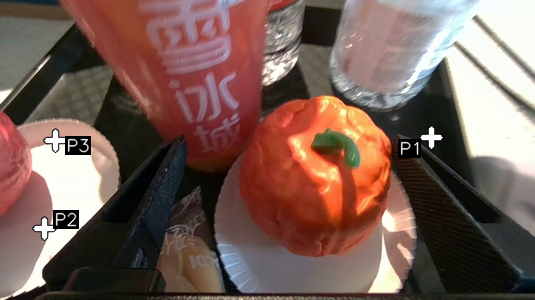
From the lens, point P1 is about 0.207 m away.
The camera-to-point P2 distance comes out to 0.157 m.
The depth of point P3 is 0.183 m.
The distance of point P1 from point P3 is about 0.274 m.
